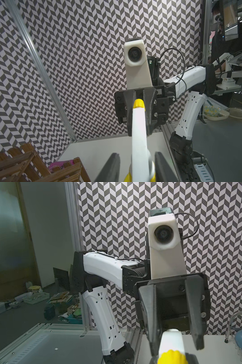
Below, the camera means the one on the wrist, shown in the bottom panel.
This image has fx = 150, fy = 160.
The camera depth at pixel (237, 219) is 55.7cm.
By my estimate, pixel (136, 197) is 65.2cm from the camera.
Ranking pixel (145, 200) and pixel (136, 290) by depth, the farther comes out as pixel (145, 200).
